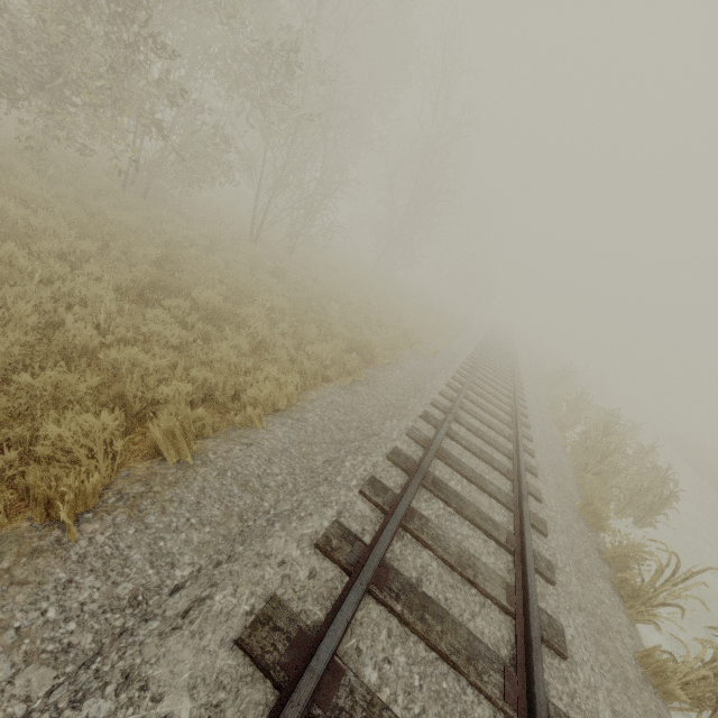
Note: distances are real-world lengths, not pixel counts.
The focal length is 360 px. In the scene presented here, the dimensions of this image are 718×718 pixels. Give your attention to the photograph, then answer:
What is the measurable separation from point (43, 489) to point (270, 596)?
5.70 ft

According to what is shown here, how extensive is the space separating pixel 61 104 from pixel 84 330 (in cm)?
800

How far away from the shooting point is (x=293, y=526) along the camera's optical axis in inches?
128

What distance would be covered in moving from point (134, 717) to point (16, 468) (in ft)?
7.41

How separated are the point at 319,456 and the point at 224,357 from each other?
6.73 feet

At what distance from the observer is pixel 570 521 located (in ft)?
21.3

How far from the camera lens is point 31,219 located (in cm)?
617

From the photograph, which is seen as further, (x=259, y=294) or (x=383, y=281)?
(x=383, y=281)

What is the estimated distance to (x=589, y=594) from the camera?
484 cm

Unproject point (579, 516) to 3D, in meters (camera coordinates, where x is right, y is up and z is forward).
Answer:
(4.23, -3.03, 6.89)

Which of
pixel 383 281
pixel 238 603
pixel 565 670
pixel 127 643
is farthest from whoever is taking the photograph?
pixel 383 281

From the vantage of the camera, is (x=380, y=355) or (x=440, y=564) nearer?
(x=440, y=564)

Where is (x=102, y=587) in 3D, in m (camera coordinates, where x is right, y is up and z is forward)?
(-1.64, -1.46, 2.29)

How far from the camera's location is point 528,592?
144 inches

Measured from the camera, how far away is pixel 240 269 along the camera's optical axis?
10617 mm

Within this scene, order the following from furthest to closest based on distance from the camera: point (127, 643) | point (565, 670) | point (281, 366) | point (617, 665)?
point (281, 366) > point (617, 665) > point (565, 670) > point (127, 643)

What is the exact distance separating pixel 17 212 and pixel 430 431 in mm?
8365

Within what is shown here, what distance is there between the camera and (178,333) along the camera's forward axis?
19.5 ft

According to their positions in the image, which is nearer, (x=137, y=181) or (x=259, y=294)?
(x=259, y=294)

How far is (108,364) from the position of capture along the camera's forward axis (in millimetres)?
4422

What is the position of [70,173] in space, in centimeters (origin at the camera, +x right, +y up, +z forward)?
(-809, 520, 1005)

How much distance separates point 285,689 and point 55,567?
1.62 m

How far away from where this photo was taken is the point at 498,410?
9.98 meters
